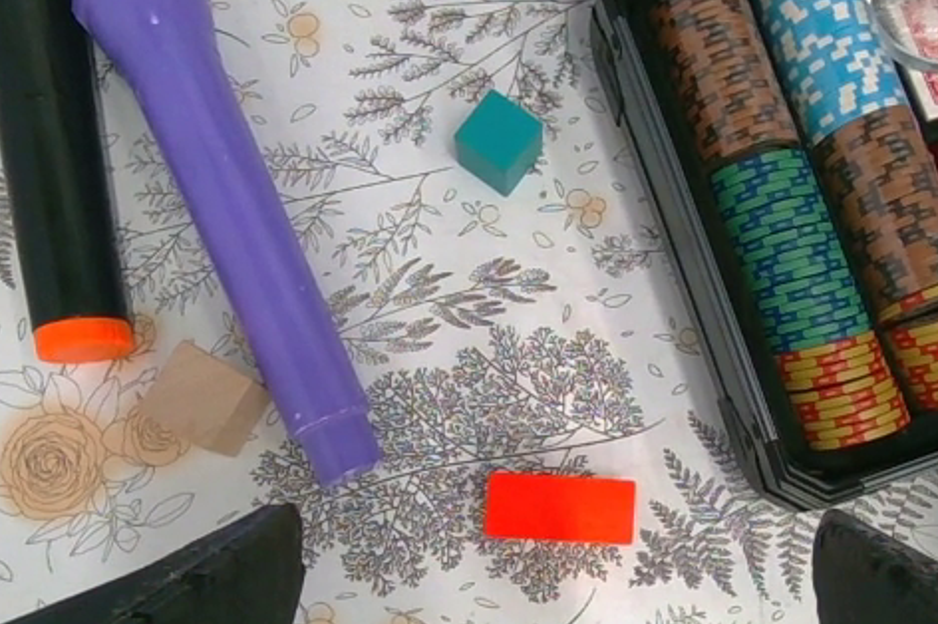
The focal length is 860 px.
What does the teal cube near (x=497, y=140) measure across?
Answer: The teal cube near (x=497, y=140) is roughly 3.1 centimeters across.
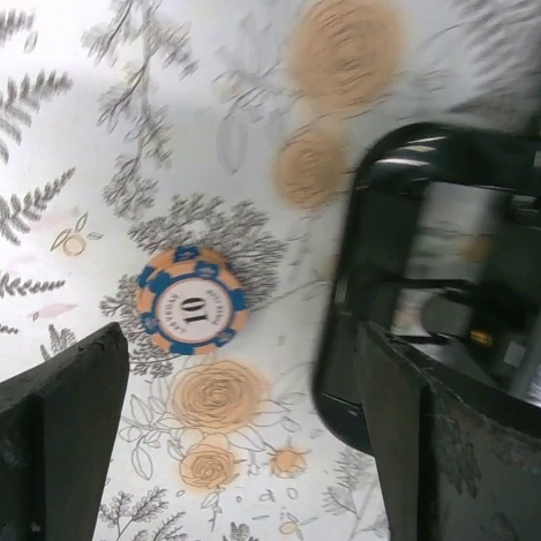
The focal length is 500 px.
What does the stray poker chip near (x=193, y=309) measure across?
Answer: The stray poker chip near (x=193, y=309) is roughly 4.0 centimeters across.
